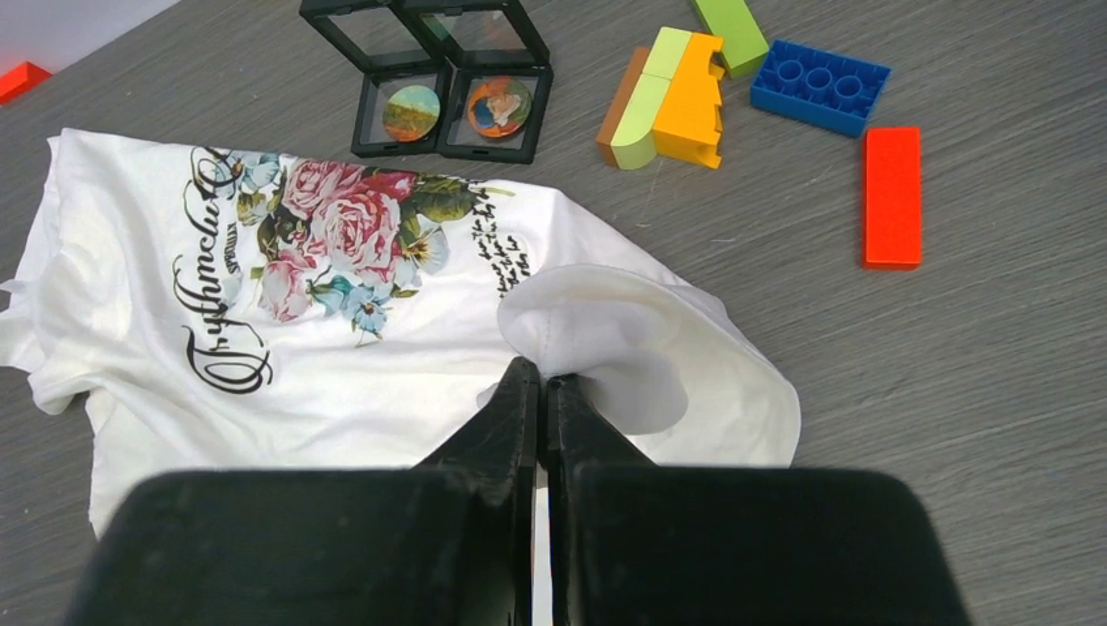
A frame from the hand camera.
In the real scene, the blue block at (816,88) and the red block at (893,144) are separated by 2.1 in, point to point.
The longest side of the red block at (893,144) is approximately 3.0 in.
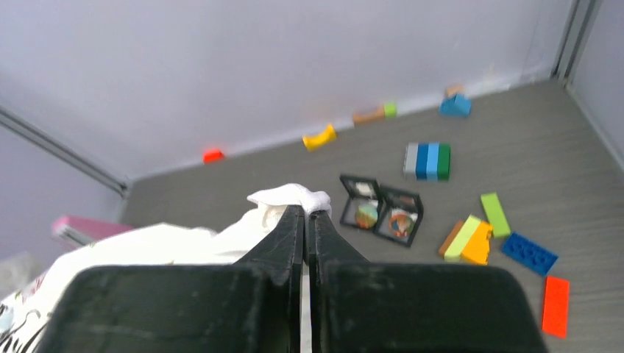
In the real scene, the blue block at (521,249) and the red block at (558,286) are separated by 2.5 in, point to point.
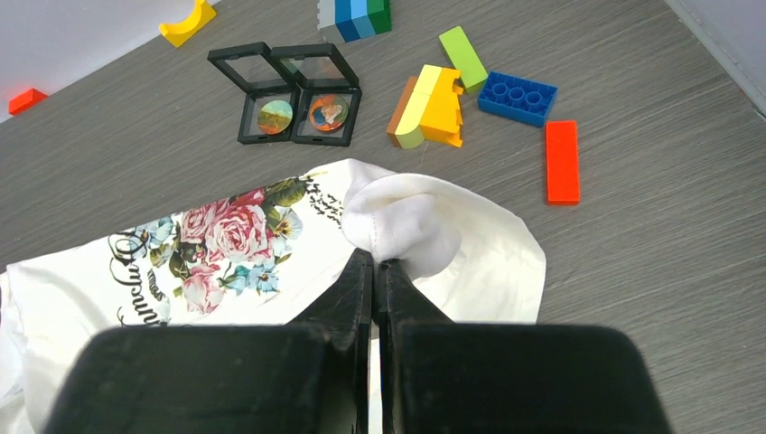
In the real scene, the red block at (562,163) and the blue block at (517,99) are separated by 3.0 in, point to point.
